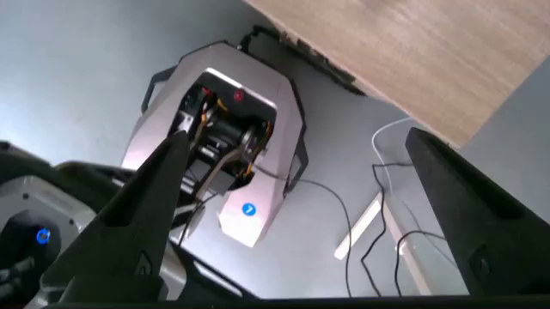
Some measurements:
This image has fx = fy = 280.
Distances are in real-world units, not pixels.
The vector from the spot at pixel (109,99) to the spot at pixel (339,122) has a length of 94.4 centimetres.
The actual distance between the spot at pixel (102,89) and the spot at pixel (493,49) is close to 129.0 centimetres.
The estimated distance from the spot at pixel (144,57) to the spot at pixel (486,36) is 112.7 centimetres.
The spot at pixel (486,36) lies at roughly 28.2 centimetres from the camera.
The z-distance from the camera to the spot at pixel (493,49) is 28.3 centimetres.
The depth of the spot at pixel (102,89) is 116.0 centimetres.
